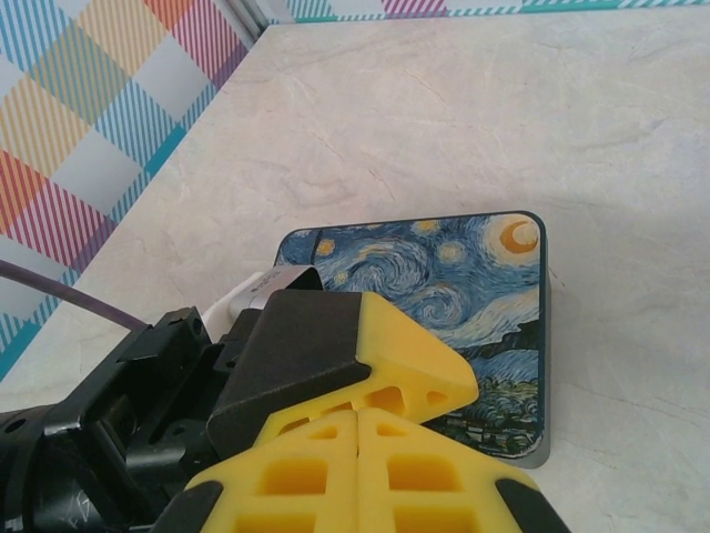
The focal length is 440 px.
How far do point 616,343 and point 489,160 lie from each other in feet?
0.57

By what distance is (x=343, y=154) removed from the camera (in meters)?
0.44

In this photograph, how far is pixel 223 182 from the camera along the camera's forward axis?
0.51m

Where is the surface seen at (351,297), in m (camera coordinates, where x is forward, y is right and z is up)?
(0.129, 0.000, -0.009)

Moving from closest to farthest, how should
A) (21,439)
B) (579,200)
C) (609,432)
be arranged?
(21,439) → (609,432) → (579,200)

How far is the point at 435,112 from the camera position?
41.1cm

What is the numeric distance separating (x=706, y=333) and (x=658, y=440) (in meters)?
0.07

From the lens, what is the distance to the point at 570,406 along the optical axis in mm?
252

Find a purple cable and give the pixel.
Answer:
(67, 291)

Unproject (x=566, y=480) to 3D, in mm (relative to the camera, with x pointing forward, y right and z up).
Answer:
(237, 119, -116)

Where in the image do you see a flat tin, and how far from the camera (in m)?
(466, 277), 0.236 m

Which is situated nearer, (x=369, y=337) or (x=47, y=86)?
(x=369, y=337)

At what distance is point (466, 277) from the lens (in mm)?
236

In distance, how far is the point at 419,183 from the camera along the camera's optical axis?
379mm

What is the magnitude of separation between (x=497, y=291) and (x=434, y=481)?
0.17m

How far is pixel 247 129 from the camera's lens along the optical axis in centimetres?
54.0

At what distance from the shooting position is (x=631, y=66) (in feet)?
1.12

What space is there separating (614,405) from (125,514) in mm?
246

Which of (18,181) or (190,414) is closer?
(190,414)
